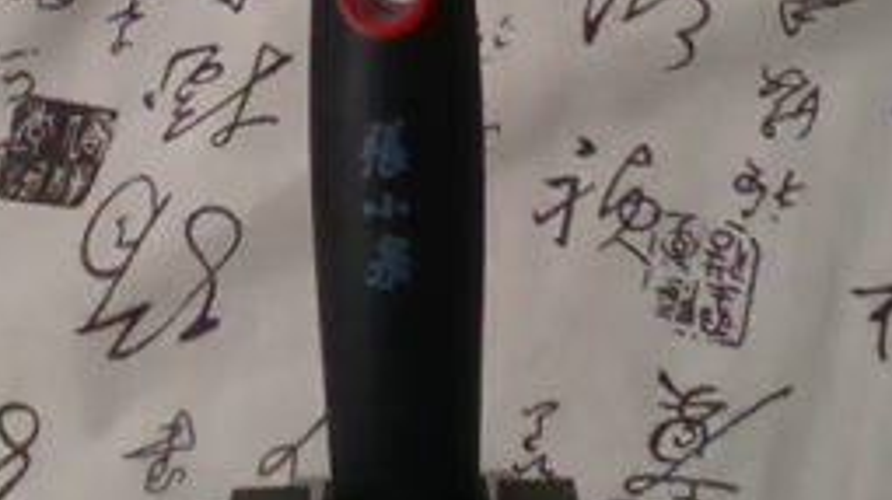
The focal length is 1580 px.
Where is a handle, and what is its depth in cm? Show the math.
Position in the image: (393, 47)
Opposite edges: (313, 197), (480, 197)
Size in the image = 480 - 313 = 167 px
Physical size ≈ 1.6 cm
Distance from the camera = focal length * physical size / size in the image = 1580 * 1.6 / 167 = 15.1 cm
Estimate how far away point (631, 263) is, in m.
0.417
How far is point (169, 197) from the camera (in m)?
0.425
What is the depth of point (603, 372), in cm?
41.3
